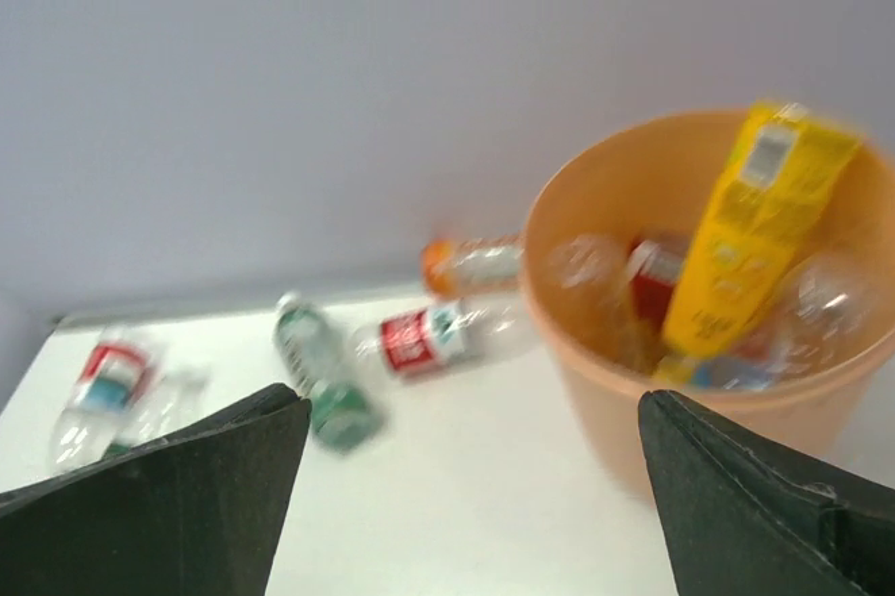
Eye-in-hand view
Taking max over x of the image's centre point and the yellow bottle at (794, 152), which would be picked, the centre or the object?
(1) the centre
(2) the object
(2)
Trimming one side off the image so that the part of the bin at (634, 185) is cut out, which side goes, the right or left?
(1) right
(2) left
(1)
